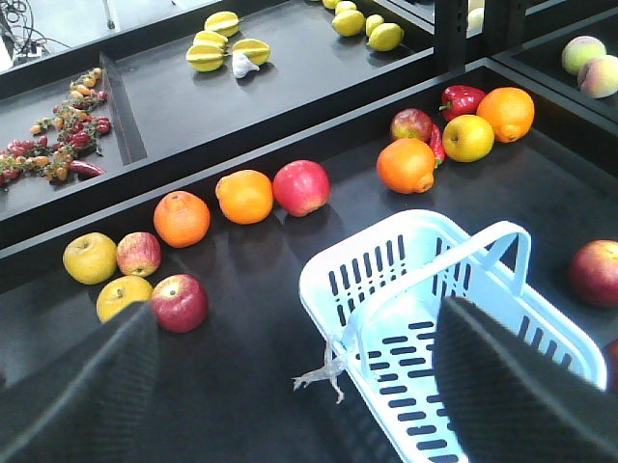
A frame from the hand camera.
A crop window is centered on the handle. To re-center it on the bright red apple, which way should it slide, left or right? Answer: left
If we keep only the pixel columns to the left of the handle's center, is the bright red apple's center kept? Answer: yes
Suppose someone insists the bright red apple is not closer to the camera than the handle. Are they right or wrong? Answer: right
